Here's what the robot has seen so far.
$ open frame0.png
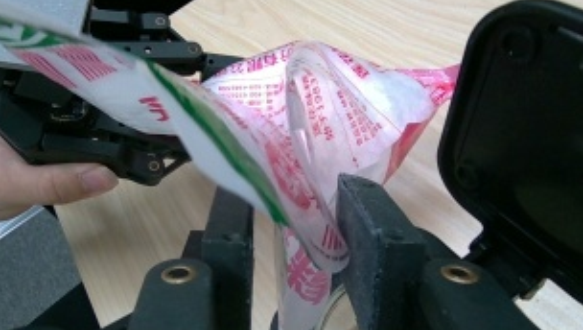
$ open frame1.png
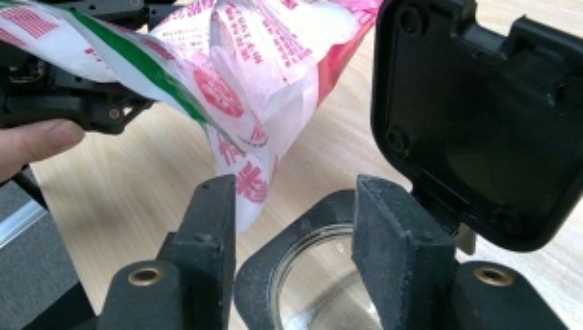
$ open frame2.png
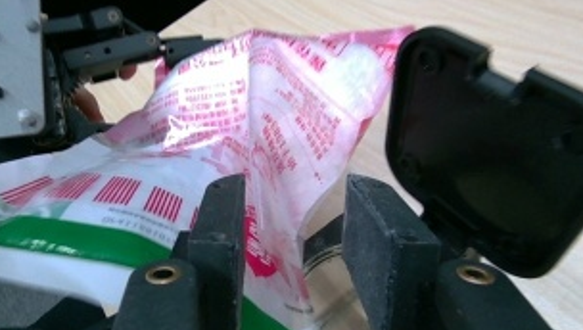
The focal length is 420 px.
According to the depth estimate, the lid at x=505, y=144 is 127 millimetres from the camera.
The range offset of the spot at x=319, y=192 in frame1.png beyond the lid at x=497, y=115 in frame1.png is 163 millimetres.
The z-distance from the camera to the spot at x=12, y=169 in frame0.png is 189 millimetres.
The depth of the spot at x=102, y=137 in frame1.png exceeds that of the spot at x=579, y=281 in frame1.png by 159 millimetres.
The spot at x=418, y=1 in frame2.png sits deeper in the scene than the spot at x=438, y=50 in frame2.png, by 271 millimetres.
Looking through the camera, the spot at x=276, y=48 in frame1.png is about 185 millimetres away.
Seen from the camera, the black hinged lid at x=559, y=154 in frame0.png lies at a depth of 111 millimetres.
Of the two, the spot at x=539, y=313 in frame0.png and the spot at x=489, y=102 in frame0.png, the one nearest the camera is the spot at x=489, y=102 in frame0.png.
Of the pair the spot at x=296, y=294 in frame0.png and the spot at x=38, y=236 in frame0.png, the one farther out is the spot at x=38, y=236 in frame0.png.
